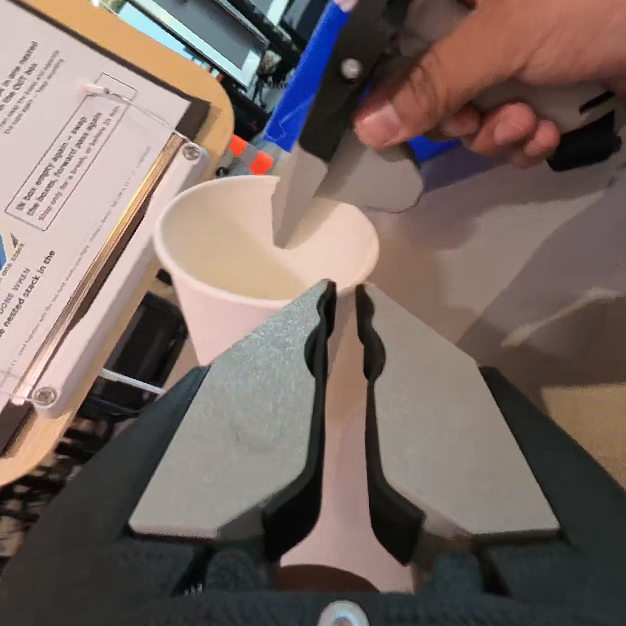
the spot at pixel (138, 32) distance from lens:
35.3 cm.
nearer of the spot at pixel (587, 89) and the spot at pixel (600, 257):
The spot at pixel (587, 89).
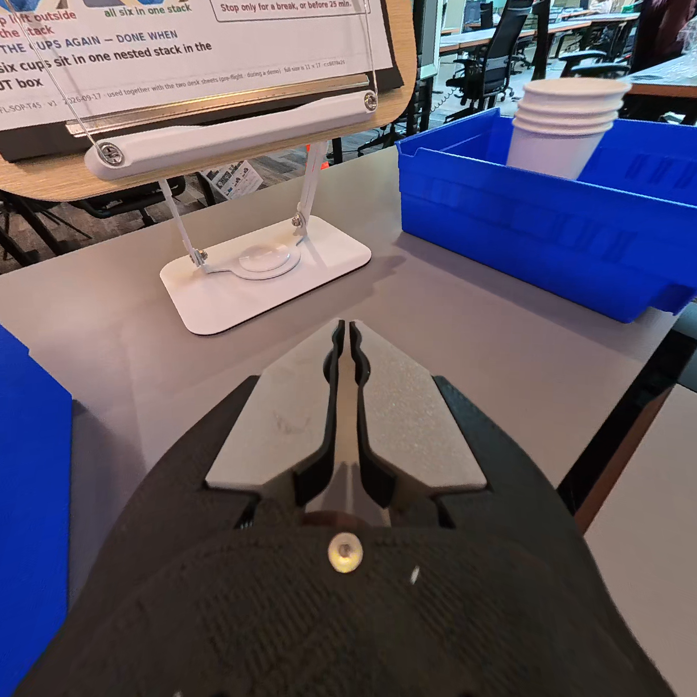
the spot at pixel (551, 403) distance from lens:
21.3 cm.
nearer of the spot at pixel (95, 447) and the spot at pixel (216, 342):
The spot at pixel (95, 447).
